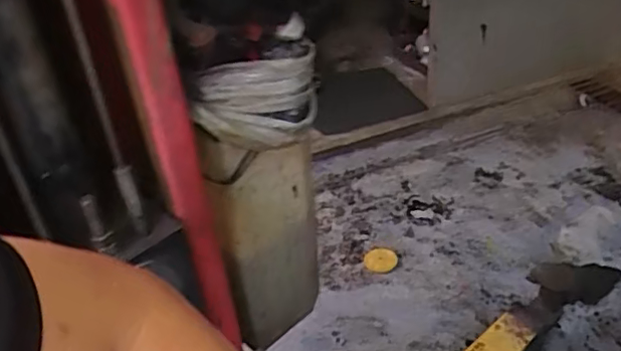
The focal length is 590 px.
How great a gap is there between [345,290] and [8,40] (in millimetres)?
1273

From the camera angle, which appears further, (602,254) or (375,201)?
(375,201)

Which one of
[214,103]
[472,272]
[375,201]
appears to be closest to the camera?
[214,103]

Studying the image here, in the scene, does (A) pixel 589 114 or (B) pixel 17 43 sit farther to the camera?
(A) pixel 589 114

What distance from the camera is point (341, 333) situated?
60.62 inches

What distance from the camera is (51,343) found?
10.99 inches

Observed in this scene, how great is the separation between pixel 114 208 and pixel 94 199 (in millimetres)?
22

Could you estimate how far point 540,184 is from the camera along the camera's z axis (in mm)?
2044

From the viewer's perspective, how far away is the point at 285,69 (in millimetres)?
679

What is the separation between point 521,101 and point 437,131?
568 millimetres

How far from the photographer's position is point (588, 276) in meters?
1.61

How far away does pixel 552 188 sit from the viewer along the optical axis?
1.97 metres

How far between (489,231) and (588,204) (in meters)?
0.35

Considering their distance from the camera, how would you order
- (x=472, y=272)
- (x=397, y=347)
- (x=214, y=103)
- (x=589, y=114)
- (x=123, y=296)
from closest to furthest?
(x=123, y=296) < (x=214, y=103) < (x=397, y=347) < (x=472, y=272) < (x=589, y=114)

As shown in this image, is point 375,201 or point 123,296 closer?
point 123,296

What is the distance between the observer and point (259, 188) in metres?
0.81

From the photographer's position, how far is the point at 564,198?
1923 millimetres

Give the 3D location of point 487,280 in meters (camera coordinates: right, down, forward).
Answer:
(0.494, 0.291, 1.626)

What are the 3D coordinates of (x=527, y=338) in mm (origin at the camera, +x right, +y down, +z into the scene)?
(514, 386, 1385)

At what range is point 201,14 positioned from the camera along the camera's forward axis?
2.000ft

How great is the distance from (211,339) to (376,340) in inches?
48.61

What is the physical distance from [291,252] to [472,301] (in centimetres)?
90.2

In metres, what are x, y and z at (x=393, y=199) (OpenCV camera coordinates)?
(0.276, 0.080, 1.947)
